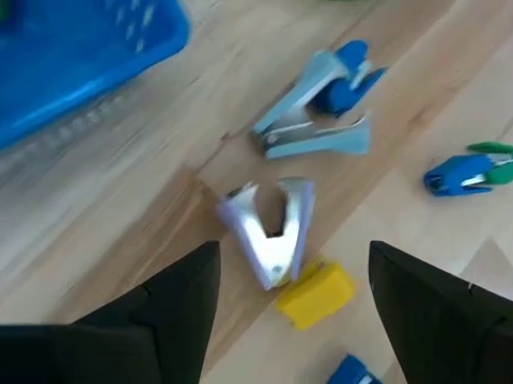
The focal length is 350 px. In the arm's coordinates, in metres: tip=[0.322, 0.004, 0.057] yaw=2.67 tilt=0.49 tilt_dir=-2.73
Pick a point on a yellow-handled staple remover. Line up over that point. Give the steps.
Yellow-handled staple remover: at (316, 294)
Going straight down, the gripper lands at: (251, 239)
Gap right in the picture ≈ 0.033 m
Gap up in the picture ≈ -0.028 m
Picture right, in the arm's axes = (cos(yaw), sin(yaw)) = (cos(2.67), sin(2.67)) = (-0.891, 0.454)
Picture up, in the arm's axes = (-sin(yaw), cos(yaw)) = (-0.454, -0.891)
Move = gap right × picture right + gap up × picture up = 0.033 × (-0.891, 0.454) + (-0.028) × (-0.454, -0.891) = (-0.017, 0.040) m
New position = tip + move = (0.322, 0.004) + (-0.017, 0.040) = (0.305, 0.044) m
Length of the move = √((-0.017)² + 0.040²) = 0.043 m
Lined up to begin with (within 0.02 m)? 0.043 ≥ 0.02, so no
